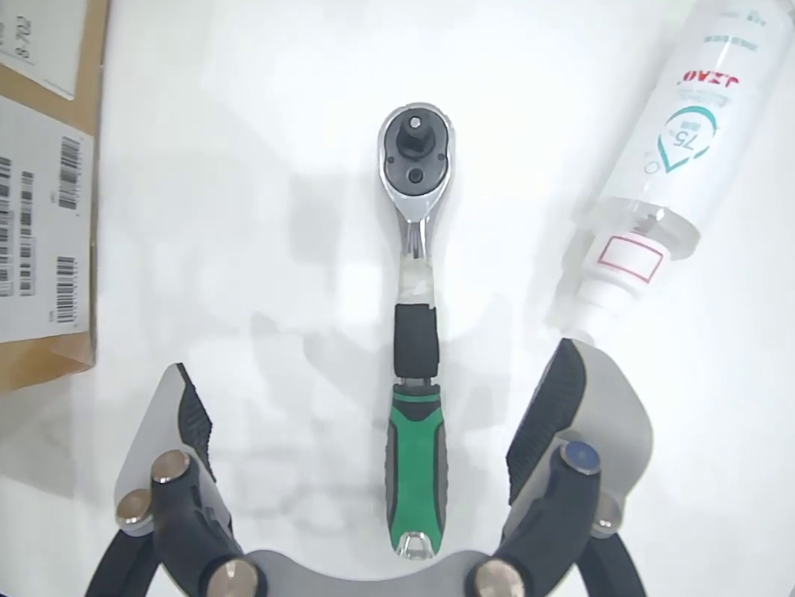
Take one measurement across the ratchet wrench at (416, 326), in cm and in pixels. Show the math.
Real size: about 18.7 cm
Edge pixels: (416, 103), (416, 559)
Size in the image = 559 - 103 = 456 px
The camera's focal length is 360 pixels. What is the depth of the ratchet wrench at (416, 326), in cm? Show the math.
Distance from the camera = focal length * real size / size in the image = 360 * 18.7 / 456 = 14.8 cm
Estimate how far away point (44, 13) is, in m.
0.139
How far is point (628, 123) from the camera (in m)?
0.154
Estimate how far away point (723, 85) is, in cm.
11.4
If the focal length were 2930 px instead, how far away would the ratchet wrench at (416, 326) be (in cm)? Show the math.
Distance from the camera = focal length * real size / size in the image = 2930 * 18.7 / 456 = 120.2 cm
